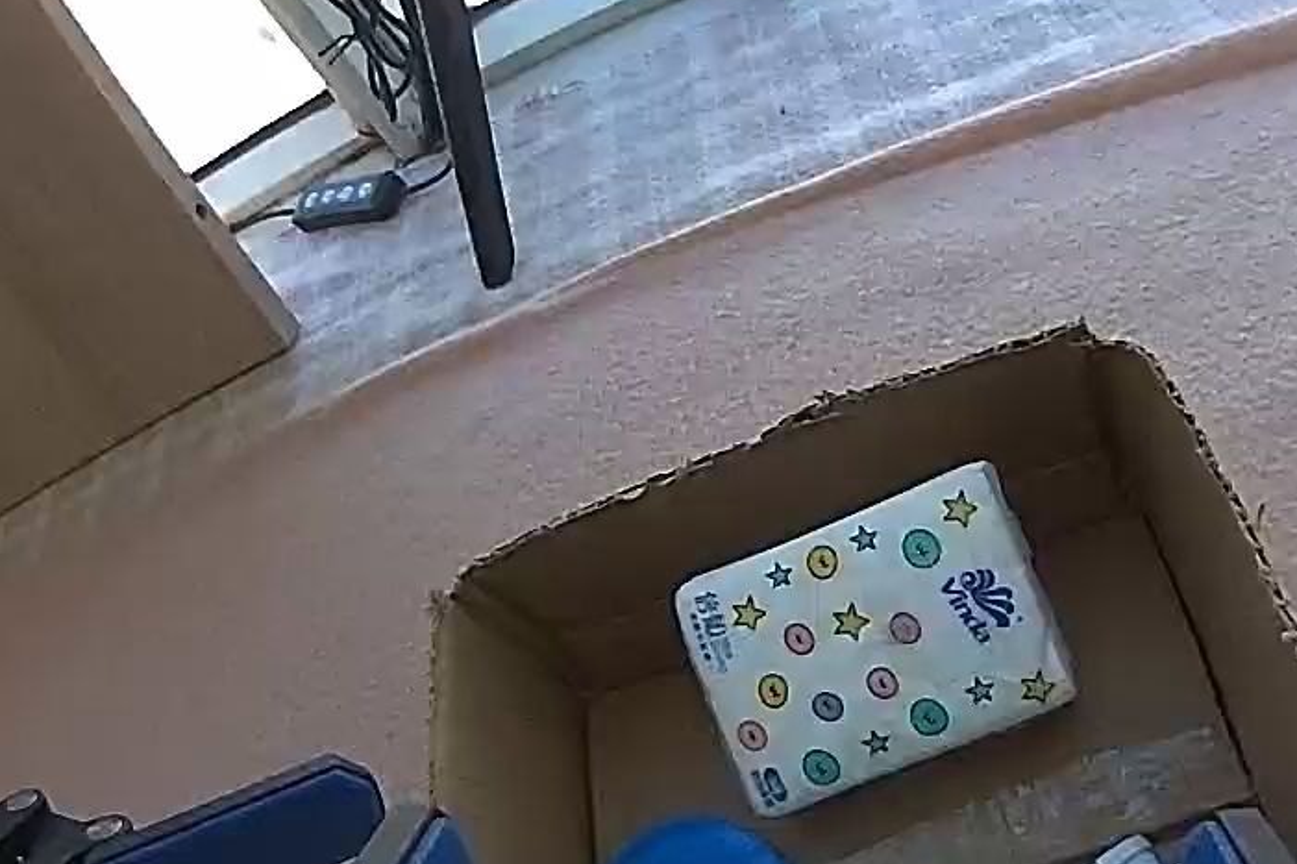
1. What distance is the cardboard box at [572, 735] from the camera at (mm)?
286 mm
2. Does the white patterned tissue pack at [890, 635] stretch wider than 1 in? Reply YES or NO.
YES
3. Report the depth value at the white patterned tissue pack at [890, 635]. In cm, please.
23.5 cm
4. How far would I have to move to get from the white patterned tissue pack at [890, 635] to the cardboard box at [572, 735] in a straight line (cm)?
9.8 cm
